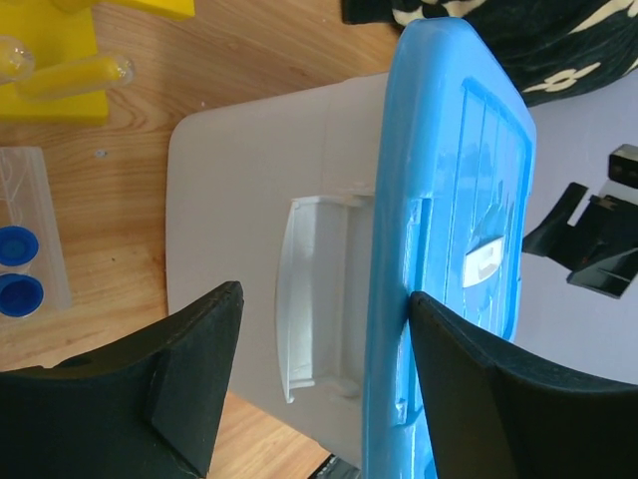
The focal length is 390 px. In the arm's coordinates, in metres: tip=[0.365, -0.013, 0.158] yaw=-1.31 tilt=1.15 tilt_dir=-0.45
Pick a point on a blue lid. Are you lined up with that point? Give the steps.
Blue lid: pixel (460, 132)
Where the gripper would land if lowered straight down: (323, 291)
Gap right in the picture ~ 0.053 m
Gap up in the picture ~ 0.066 m
Picture right, in the arm's axes = (cos(yaw), sin(yaw)) = (cos(-1.31), sin(-1.31)) = (0.258, -0.966)
Picture up, in the arm's axes = (-sin(yaw), cos(yaw)) = (0.966, 0.258)
Move = gap right * picture right + gap up * picture up = 0.053 * (0.258, -0.966) + 0.066 * (0.966, 0.258) = (0.077, -0.034) m
New position = tip + move = (0.365, -0.013) + (0.077, -0.034) = (0.442, -0.047) m
Distance to move = sqrt(0.077**2 + (-0.034)**2) = 0.084 m
Lined up (within 0.02 m)? 0.084 >= 0.02, so no
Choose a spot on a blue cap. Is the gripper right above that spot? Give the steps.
Blue cap: pixel (18, 243)
Where the gripper would land if lowered straight down: (323, 291)
Gap right in the picture ~ -0.076 m
Gap up in the picture ~ 0.018 m
Picture right, in the arm's axes = (cos(yaw), sin(yaw)) = (cos(-1.31), sin(-1.31)) = (0.258, -0.966)
Picture up, in the arm's axes = (-sin(yaw), cos(yaw)) = (0.966, 0.258)
Move = gap right * picture right + gap up * picture up = -0.076 * (0.258, -0.966) + 0.018 * (0.966, 0.258) = (-0.002, 0.078) m
New position = tip + move = (0.365, -0.013) + (-0.002, 0.078) = (0.363, 0.065) m
Distance to move = sqrt((-0.002)**2 + 0.078**2) = 0.078 m
Lined up (within 0.02 m)? 0.078 >= 0.02, so no
